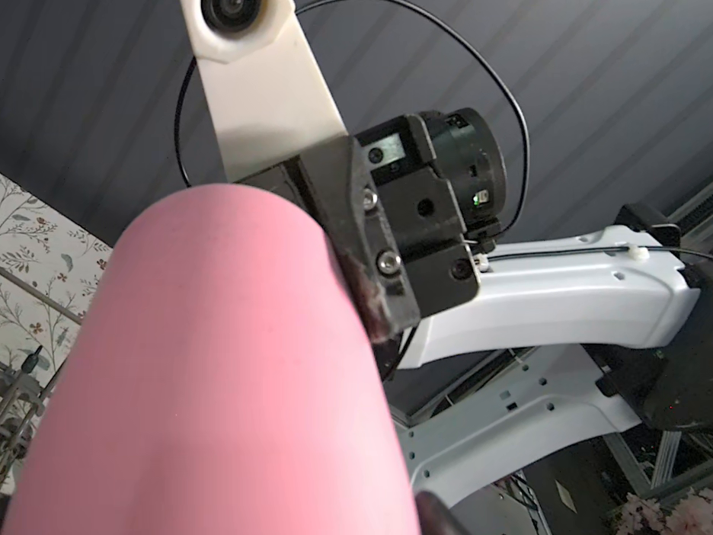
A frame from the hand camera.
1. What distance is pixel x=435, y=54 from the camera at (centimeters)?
Looks like 61.5 cm.
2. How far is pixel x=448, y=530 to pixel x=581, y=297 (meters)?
Looks like 0.294 m.
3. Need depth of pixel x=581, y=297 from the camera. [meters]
Roughly 0.358 m.
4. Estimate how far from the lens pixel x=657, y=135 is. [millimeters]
It's 704 mm away.
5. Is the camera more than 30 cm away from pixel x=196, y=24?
No
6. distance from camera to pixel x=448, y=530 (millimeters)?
Maybe 88 mm.
